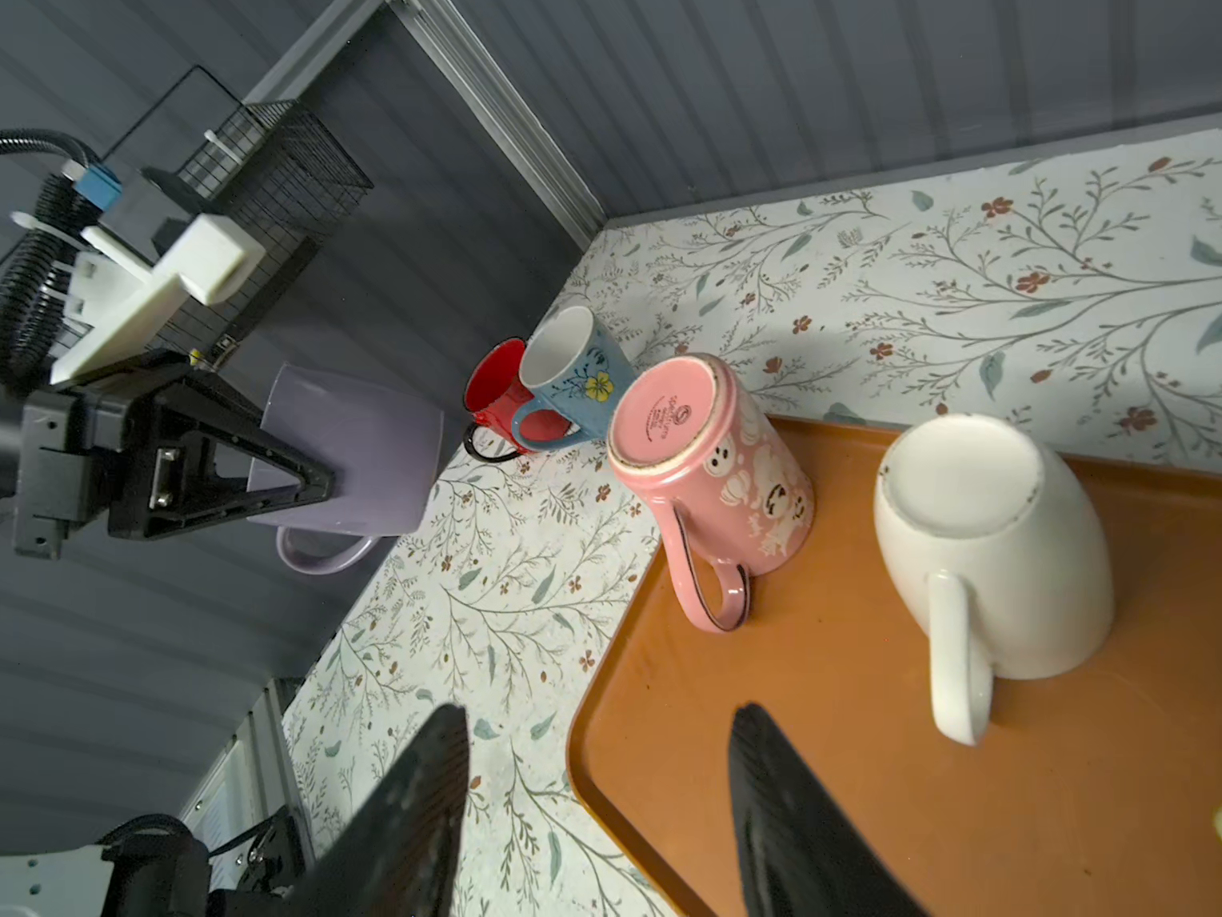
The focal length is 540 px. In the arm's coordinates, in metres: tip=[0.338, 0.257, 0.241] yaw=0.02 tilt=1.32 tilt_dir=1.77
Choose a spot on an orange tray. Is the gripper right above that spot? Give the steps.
Orange tray: at (1061, 818)
Spot straight below the gripper: (920, 900)
Offset right in the picture ≈ 0.060 m
Offset up in the picture ≈ 0.019 m
Picture right, in the arm's axes = (cos(yaw), sin(yaw)) = (cos(0.02), sin(0.02)) = (1.000, 0.020)
Picture up, in the arm's axes = (-sin(yaw), cos(yaw)) = (-0.020, 1.000)
Move = offset right × picture right + offset up × picture up = 0.060 × (1.000, 0.020) + 0.019 × (-0.020, 1.000) = (0.060, 0.020) m
Target = tip + move = (0.338, 0.257) + (0.060, 0.020) = (0.398, 0.277) m
Distance to move = √(0.060² + 0.020²) = 0.063 m
Lined up (within 0.02 m)? 0.063 ≥ 0.02, so no
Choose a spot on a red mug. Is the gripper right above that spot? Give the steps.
Red mug: at (496, 408)
Spot straight below the gripper: (920, 900)
Offset right in the picture ≈ -0.222 m
Offset up in the picture ≈ 0.342 m
Picture right, in the arm's axes = (cos(yaw), sin(yaw)) = (cos(0.02), sin(0.02)) = (1.000, 0.020)
Picture up, in the arm's axes = (-sin(yaw), cos(yaw)) = (-0.020, 1.000)
Move = offset right × picture right + offset up × picture up = -0.222 × (1.000, 0.020) + 0.342 × (-0.020, 1.000) = (-0.229, 0.338) m
Target = tip + move = (0.338, 0.257) + (-0.229, 0.338) = (0.109, 0.595) m
Distance to move = √((-0.229)² + 0.338²) = 0.408 m
Lined up (within 0.02 m)? 0.408 ≥ 0.02, so no
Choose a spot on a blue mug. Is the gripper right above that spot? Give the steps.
Blue mug: at (576, 371)
Spot straight below the gripper: (920, 900)
Offset right in the picture ≈ -0.114 m
Offset up in the picture ≈ 0.300 m
Picture right, in the arm's axes = (cos(yaw), sin(yaw)) = (cos(0.02), sin(0.02)) = (1.000, 0.020)
Picture up, in the arm's axes = (-sin(yaw), cos(yaw)) = (-0.020, 1.000)
Move = offset right × picture right + offset up × picture up = -0.114 × (1.000, 0.020) + 0.300 × (-0.020, 1.000) = (-0.120, 0.298) m
Target = tip + move = (0.338, 0.257) + (-0.120, 0.298) = (0.218, 0.555) m
Distance to move = √((-0.120)² + 0.298²) = 0.321 m
Lined up (within 0.02 m)? 0.321 ≥ 0.02, so no
